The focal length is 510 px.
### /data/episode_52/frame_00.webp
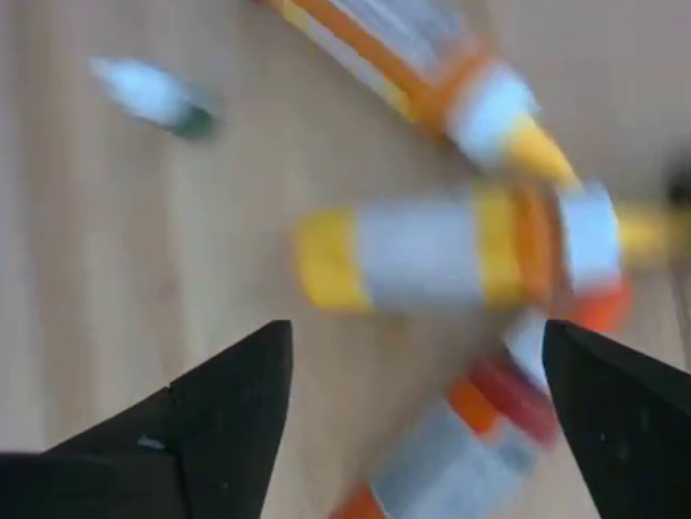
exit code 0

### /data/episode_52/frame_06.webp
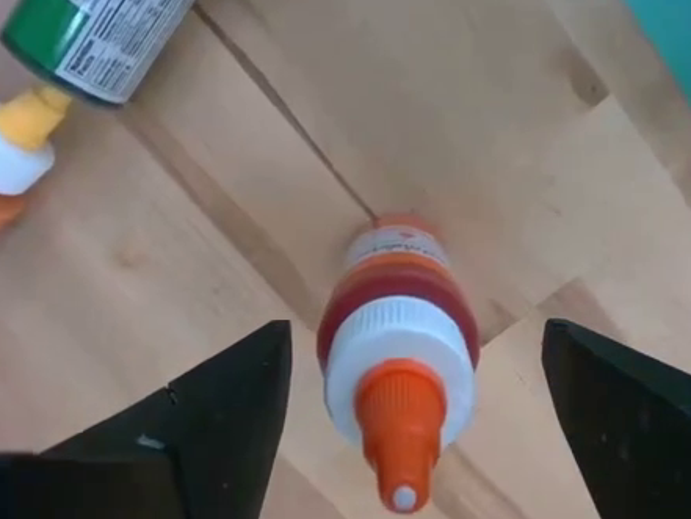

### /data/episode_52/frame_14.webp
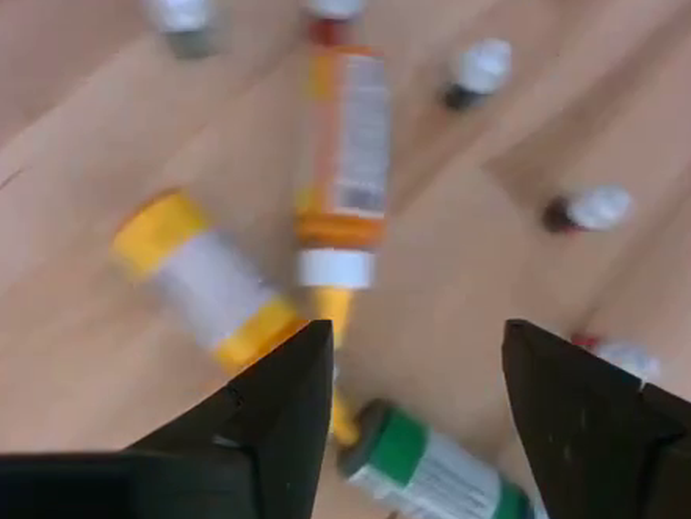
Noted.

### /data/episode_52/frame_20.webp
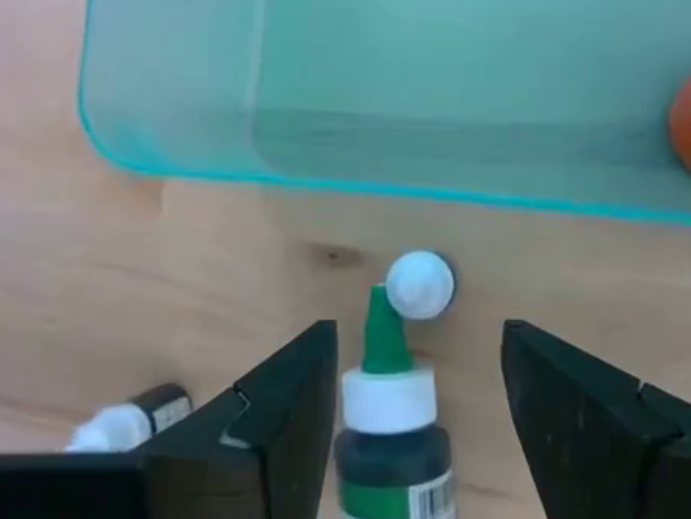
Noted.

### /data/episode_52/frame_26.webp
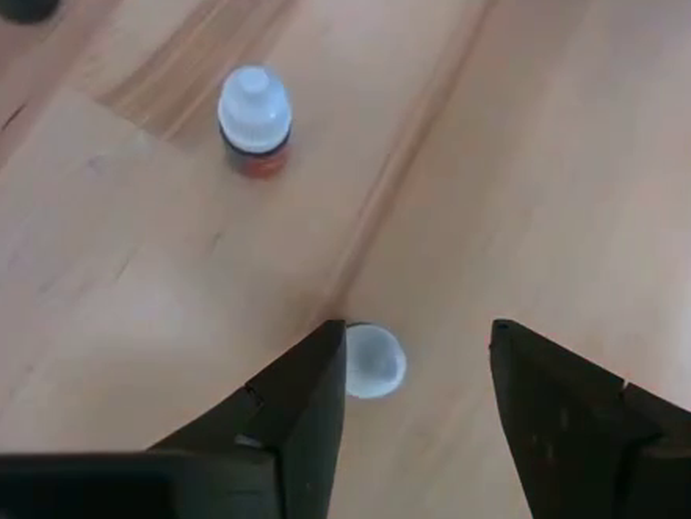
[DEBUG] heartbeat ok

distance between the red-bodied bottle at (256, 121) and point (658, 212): 0.15 m
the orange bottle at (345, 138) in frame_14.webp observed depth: 0.19 m
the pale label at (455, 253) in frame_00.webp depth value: 0.14 m
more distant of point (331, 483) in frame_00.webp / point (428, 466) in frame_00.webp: point (331, 483) in frame_00.webp
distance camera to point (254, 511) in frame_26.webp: 0.05 m
